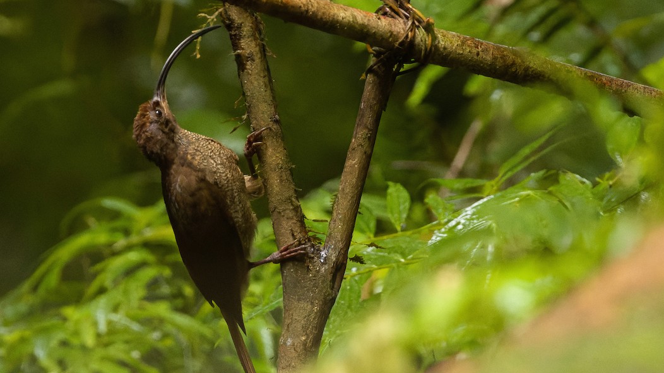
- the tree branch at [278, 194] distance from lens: 71 cm
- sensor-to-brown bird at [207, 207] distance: 92 cm
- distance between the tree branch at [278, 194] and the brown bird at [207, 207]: 23 cm
